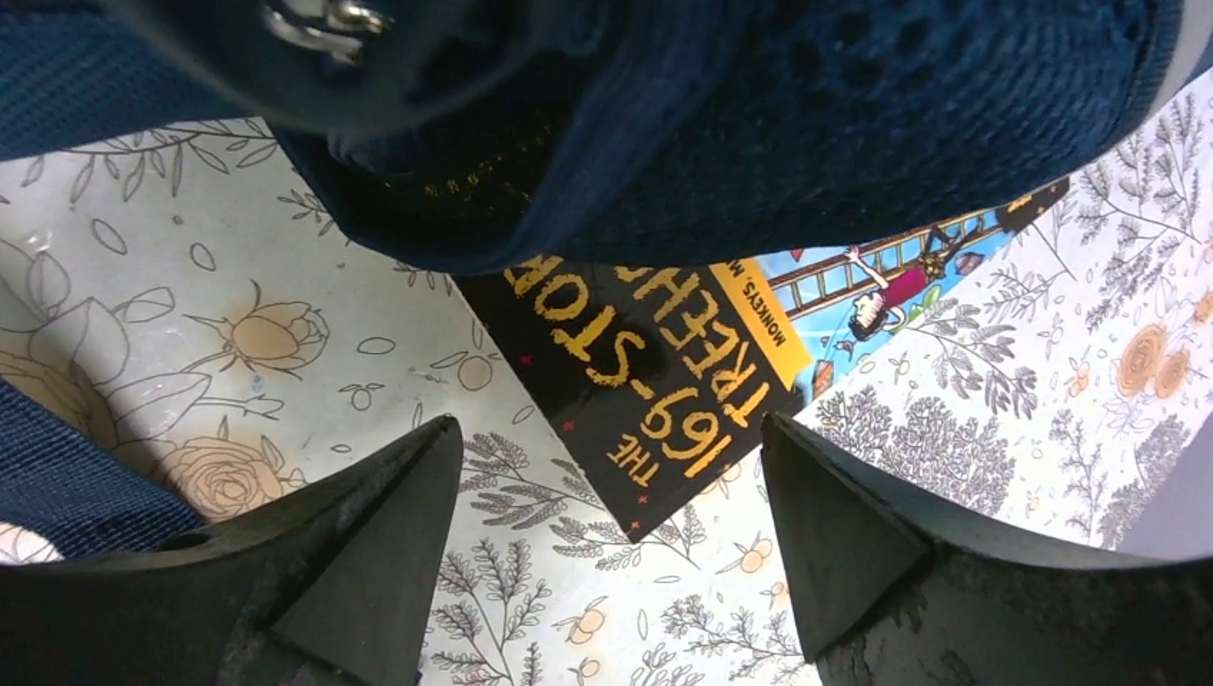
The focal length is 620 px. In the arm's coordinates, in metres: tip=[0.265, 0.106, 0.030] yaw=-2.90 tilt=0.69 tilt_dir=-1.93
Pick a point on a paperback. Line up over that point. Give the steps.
Paperback: pixel (651, 366)
Spot straight below the gripper: (592, 410)
Offset right in the image ~ 0.016 m
Offset up in the image ~ 0.010 m
Image right, in the arm's axes = (cos(yaw), sin(yaw)) = (cos(-2.90), sin(-2.90)) = (-0.971, -0.239)
Image up, in the arm's axes = (-sin(yaw), cos(yaw)) = (0.239, -0.971)
Move = offset right * image right + offset up * image up = 0.016 * (-0.971, -0.239) + 0.010 * (0.239, -0.971) = (-0.013, -0.014) m
New position = tip + move = (0.265, 0.106) + (-0.013, -0.014) = (0.252, 0.092) m
Distance to move = sqrt((-0.013)**2 + (-0.014)**2) = 0.019 m
Already lined up (within 0.02 m)? 0.019 < 0.02, so yes
